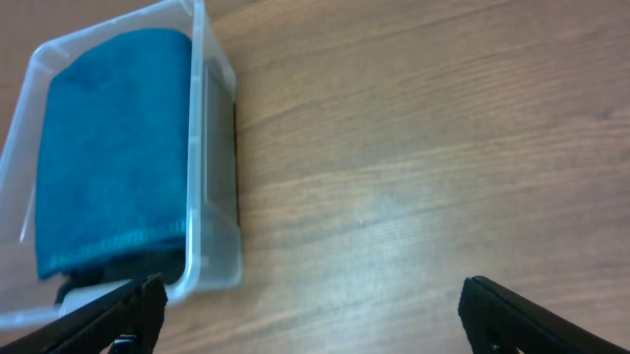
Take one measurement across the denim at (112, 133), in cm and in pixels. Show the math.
True size ≈ 28.1 cm
Opposite edges: (109, 261), (116, 37)
Size in the image = √((116 − 109)² + (261 − 37)²) = 224 px
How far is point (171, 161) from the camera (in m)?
0.342
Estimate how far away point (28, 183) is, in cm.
40.7
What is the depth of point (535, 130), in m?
0.382
